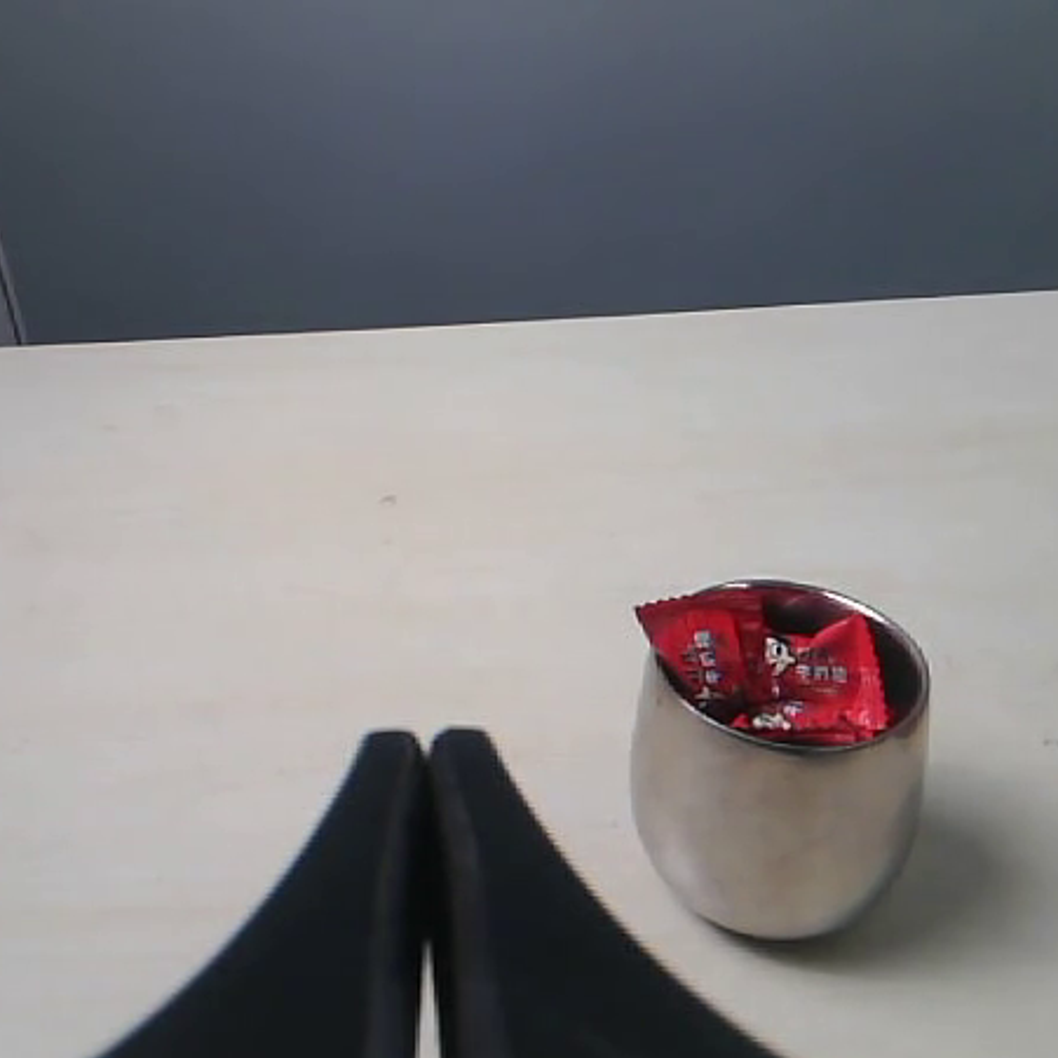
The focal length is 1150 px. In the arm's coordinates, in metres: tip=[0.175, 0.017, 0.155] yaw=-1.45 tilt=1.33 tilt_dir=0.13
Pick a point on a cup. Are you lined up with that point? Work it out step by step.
Cup: at (775, 810)
Where the gripper would land, going straight down: below the picture
Error right in the picture ~ 0.086 m
Error up in the picture ~ 0.121 m
Picture right, in the arm's axes = (cos(yaw), sin(yaw)) = (cos(-1.45), sin(-1.45)) = (0.121, -0.993)
Picture up, in the arm's axes = (-sin(yaw), cos(yaw)) = (0.993, 0.121)
Move = error right * picture right + error up * picture up = 0.086 * (0.121, -0.993) + 0.121 * (0.993, 0.121) = (0.131, -0.071) m
Goal = tip + move = (0.175, 0.017) + (0.131, -0.071) = (0.306, -0.054) m
Distance to move = sqrt(0.131**2 + (-0.071)**2) = 0.149 m
Lined up (within 0.02 m)? 0.149 >= 0.02, so no
